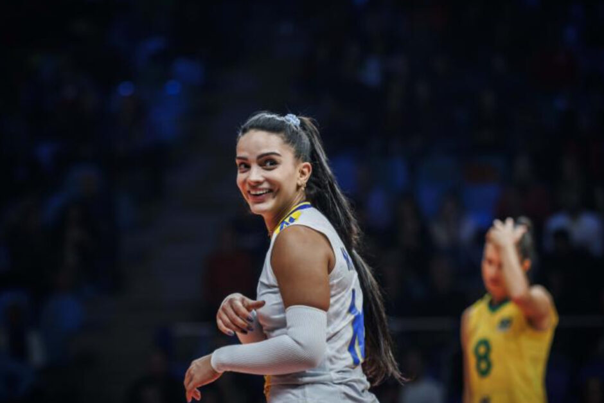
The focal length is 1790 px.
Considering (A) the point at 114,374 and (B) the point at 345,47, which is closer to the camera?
(A) the point at 114,374

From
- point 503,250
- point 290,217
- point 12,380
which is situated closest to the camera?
point 290,217

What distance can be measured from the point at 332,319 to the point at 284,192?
0.48 meters

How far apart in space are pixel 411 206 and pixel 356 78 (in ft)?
14.7

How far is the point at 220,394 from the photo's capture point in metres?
14.0

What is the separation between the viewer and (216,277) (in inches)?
630

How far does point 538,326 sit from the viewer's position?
352 inches

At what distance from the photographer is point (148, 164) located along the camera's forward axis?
20.3 meters

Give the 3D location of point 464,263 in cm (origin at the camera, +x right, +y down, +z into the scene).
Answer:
(150, 57, 1648)

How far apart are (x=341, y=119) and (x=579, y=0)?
452cm

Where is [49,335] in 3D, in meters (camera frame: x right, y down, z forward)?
(-2.28, 1.21, 16.20)

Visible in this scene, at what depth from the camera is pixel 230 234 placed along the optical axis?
16.1 m

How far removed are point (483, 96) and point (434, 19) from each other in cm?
319

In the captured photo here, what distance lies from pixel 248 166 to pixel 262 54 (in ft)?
64.8

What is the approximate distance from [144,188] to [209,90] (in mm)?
3737

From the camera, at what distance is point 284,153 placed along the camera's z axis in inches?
221

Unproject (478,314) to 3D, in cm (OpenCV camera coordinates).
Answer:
(95, 61, 963)

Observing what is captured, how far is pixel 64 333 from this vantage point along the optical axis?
53.7ft

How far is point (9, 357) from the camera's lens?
50.4 feet

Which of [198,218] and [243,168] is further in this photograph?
[198,218]

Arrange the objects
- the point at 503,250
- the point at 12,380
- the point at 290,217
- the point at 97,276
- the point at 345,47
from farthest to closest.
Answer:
the point at 345,47, the point at 97,276, the point at 12,380, the point at 503,250, the point at 290,217

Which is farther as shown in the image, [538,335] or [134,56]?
[134,56]

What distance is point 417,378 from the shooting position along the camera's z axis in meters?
13.8
